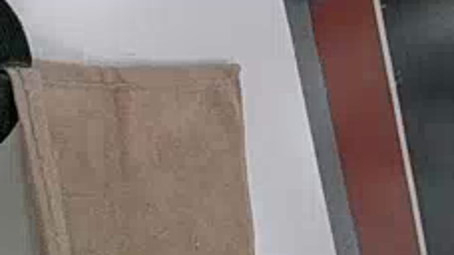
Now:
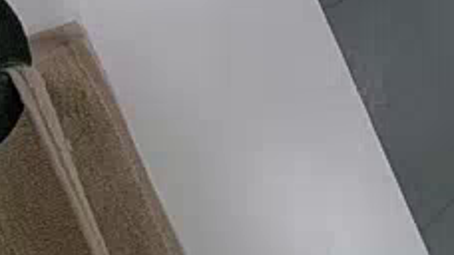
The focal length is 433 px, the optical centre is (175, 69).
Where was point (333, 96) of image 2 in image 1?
[297, 128]
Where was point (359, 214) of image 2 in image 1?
[303, 213]
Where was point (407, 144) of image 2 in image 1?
hidden
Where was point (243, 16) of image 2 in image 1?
[258, 62]
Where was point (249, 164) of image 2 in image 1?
[252, 165]
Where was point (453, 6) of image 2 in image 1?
[309, 84]
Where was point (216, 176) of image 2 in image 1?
[234, 170]
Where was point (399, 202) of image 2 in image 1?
[323, 209]
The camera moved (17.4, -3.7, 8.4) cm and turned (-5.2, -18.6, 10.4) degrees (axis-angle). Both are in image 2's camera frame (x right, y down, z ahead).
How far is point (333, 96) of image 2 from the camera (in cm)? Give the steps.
In image 1: (297, 128)
Lens distortion: small
Without the rotation = (297, 128) rotated by (5.2, 18.6, -10.4) degrees = (476, 54)
Shift in x = 476 - 333 = 143 px
Pixels from centre = 476 - 175 = 301 px
Depth = (focal length * move right - pixels from centre * move ahead) / shift = (433 * 17.4 - 301 * 8.4) / 143 = (7534.2 - 2528.4) / 143 = 5005.8 / 143 = 35.0 cm
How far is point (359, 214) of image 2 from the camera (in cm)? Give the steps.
In image 1: (303, 213)
Lens distortion: small
Without the rotation = (303, 213) rotated by (5.2, 18.6, -10.4) degrees = (498, 149)
Shift in x = 498 - 359 = 139 px
Pixels from centre = 498 - 175 = 323 px
Depth = (focal length * move right - pixels from centre * move ahead) / shift = (433 * 17.4 - 323 * 8.4) / 139 = (7534.2 - 2713.2) / 139 = 4821 / 139 = 34.7 cm
